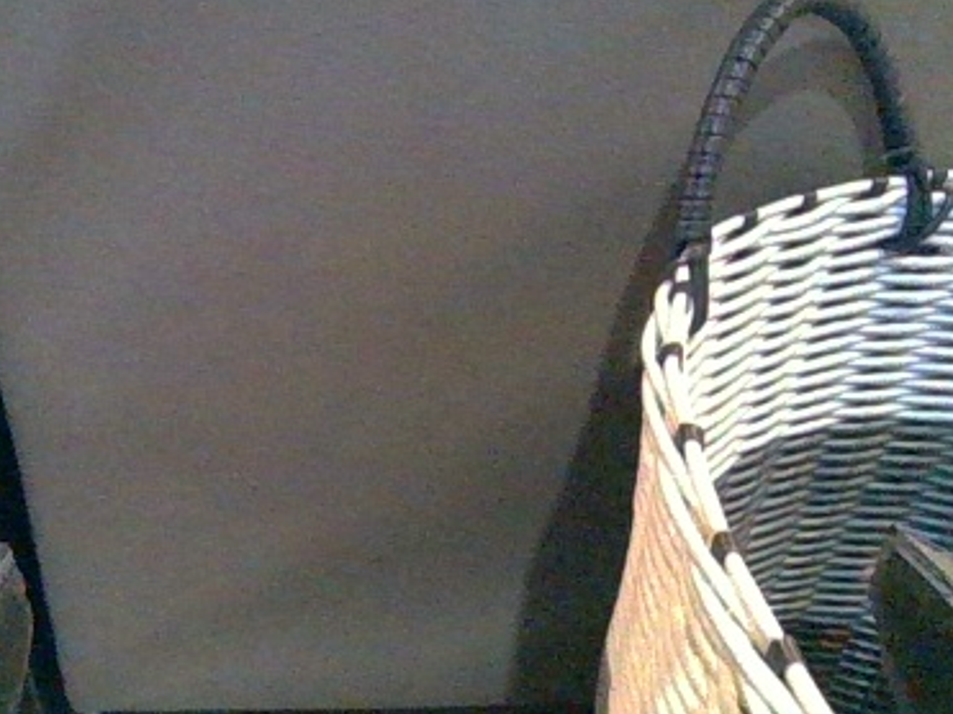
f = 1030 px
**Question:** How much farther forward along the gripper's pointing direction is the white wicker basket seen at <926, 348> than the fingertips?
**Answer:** 10.4 inches

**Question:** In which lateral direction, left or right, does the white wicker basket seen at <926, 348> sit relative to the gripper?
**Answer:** Right

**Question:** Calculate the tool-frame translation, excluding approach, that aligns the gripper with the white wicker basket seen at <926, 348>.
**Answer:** Right: 8.6 inches, down: 5.2 inches

